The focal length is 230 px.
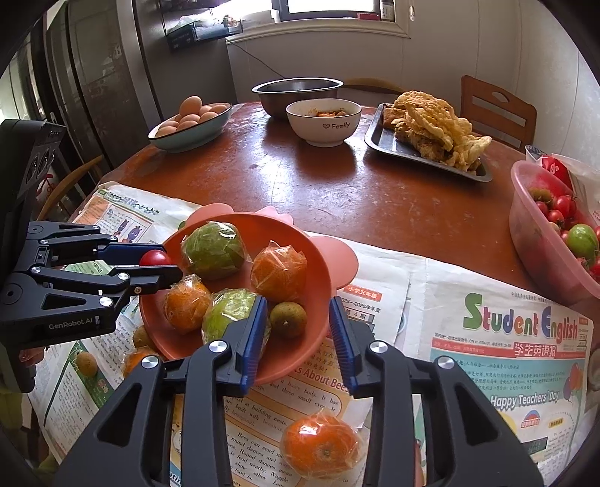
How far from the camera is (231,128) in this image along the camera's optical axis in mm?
426

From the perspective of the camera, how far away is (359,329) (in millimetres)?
91

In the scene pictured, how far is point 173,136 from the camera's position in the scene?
12.95 inches

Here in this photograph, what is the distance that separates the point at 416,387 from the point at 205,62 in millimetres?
1213

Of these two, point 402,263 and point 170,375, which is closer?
point 170,375

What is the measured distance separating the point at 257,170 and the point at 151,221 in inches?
6.15

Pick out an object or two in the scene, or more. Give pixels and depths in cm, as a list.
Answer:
- small brown-green fruit [288,319]: 13.5 cm

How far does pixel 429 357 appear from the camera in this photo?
127 mm

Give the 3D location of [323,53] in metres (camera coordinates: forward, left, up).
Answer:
(0.799, -0.123, 0.922)

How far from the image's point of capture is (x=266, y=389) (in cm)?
12.8

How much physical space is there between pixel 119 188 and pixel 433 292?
472 millimetres

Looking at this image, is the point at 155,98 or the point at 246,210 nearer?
the point at 246,210

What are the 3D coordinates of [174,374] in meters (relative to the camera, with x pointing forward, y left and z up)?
(0.065, 0.044, -0.046)

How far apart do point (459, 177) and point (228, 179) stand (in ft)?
1.08

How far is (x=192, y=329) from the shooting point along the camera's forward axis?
0.14 metres

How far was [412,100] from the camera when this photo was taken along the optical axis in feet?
0.89

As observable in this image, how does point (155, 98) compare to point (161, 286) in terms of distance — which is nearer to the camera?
point (161, 286)

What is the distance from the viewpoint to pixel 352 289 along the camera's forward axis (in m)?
0.17
